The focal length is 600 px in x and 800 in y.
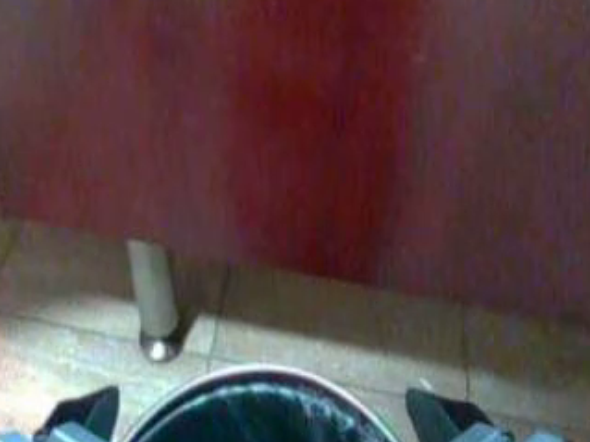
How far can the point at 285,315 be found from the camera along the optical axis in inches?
29.71

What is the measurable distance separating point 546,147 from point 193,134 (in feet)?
0.85

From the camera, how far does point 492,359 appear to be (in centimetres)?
74.6

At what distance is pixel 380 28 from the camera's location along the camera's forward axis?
0.40 meters

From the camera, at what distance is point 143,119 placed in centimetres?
46.9

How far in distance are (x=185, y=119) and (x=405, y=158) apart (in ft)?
0.56

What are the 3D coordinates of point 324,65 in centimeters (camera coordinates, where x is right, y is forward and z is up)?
(1.9, 42.2, 8.1)

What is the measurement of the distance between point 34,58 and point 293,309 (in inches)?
16.12

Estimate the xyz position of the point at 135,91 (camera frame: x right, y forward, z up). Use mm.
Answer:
(-124, 456, 75)

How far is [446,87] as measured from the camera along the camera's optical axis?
42.2 centimetres

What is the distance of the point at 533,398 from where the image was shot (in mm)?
725

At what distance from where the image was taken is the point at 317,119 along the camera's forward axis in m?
0.45

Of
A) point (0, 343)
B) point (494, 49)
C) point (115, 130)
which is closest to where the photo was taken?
point (494, 49)

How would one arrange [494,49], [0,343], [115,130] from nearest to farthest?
[494,49] → [115,130] → [0,343]

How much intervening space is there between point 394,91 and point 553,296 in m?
0.21

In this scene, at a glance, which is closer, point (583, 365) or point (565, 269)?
point (565, 269)

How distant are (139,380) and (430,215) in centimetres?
39.6

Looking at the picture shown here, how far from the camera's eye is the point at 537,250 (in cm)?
49.6

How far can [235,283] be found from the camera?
2.519 ft

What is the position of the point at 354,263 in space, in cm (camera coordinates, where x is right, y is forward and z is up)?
(5.0, 53.1, -2.7)

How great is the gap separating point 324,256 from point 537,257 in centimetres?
16.9

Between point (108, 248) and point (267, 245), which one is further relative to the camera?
point (108, 248)

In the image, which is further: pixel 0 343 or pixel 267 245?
pixel 0 343
